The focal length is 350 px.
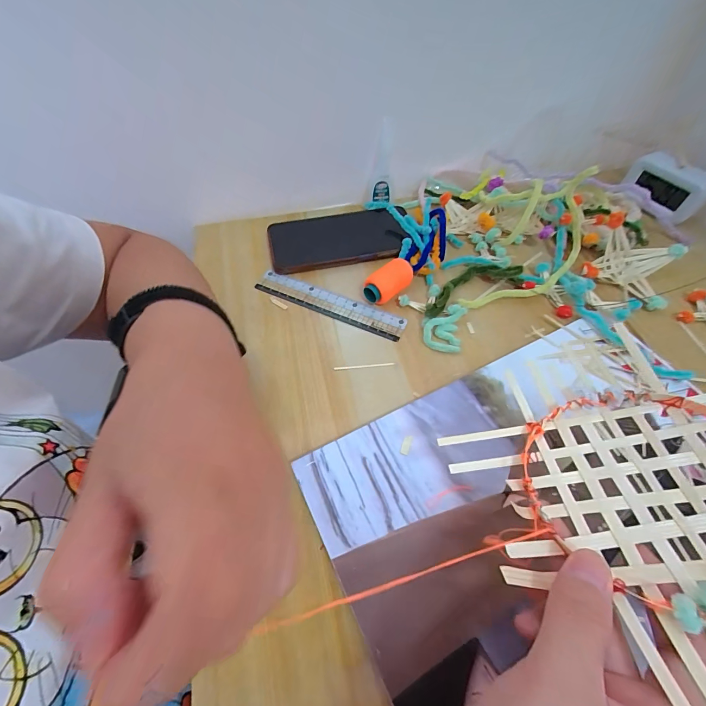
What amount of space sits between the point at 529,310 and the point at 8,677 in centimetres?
40.8

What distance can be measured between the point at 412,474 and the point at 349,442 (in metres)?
0.05

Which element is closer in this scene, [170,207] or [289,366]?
[289,366]

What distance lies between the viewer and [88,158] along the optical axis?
0.43 meters

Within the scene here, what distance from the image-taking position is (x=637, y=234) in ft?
1.23

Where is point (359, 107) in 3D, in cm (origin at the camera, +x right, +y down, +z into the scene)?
(0.5, -17.9, 25.3)

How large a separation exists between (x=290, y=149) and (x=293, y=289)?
0.432ft

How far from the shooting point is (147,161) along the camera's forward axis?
1.394 ft

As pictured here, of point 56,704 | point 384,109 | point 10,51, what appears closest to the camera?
point 56,704

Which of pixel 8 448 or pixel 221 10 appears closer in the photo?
pixel 8 448

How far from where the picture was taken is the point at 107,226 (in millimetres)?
289

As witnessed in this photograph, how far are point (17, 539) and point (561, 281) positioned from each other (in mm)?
442

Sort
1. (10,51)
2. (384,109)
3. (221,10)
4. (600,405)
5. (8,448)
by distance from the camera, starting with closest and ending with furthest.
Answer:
(8,448) < (600,405) < (221,10) < (384,109) < (10,51)

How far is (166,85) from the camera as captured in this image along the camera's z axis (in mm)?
329

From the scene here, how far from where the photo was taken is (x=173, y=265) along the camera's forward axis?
0.29m

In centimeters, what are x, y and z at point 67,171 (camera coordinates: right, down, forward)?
(-36.9, -23.4, 45.0)

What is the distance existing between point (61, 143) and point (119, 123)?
9.9 centimetres

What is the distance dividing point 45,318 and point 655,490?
0.37 meters

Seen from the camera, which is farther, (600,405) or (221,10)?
(221,10)

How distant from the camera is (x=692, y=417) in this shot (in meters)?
0.18

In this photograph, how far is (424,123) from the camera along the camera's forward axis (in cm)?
37.0

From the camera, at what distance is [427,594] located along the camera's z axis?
0.22 metres

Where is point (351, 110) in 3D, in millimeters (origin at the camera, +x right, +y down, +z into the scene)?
(-1, -176, 253)
